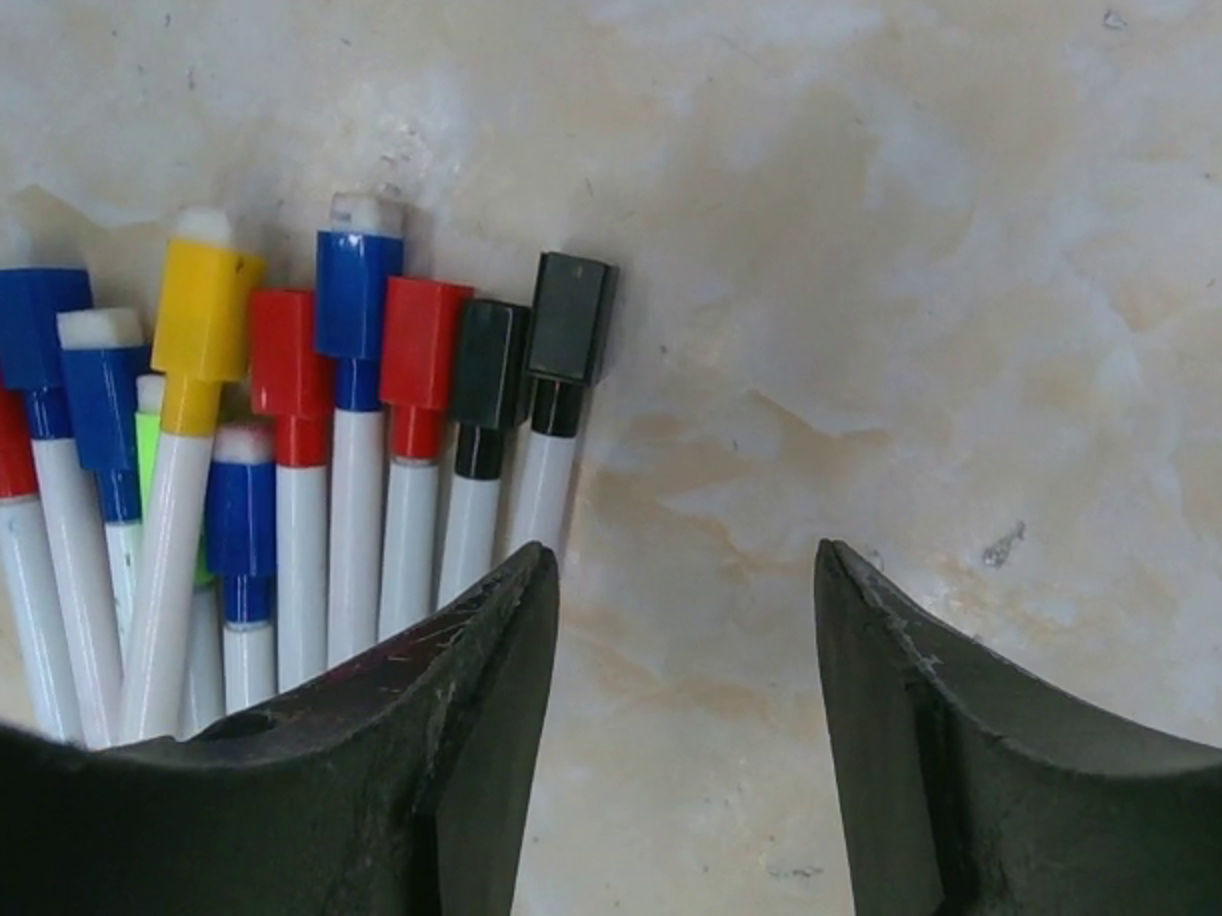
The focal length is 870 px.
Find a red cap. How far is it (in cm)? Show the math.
Position in the image: (423, 301)
Edges: (397, 454), (432, 280)
Span in the image = sqrt((432 - 397)^2 + (454 - 280)^2) = 177 px
Physical span ≈ 3.4 cm
Distance from the camera = focal length * physical span / span in the image = 870 * 3.4 / 177 = 16.7 cm
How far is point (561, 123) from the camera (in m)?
0.162
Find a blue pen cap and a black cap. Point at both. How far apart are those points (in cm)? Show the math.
Blue pen cap: at (363, 235), depth ≈ 15.5 cm
Black cap: at (575, 281), depth ≈ 15.4 cm
Gap in the image plane ≈ 3.9 cm
Depth gap = 15.5 - 15.4 = 0.1 cm
Total distance = sqrt(gap in the image plane^2 + depth gap^2) = sqrt(3.9^2 + 0.1^2) = 3.9 cm
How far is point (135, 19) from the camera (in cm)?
16.3
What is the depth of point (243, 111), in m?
0.165
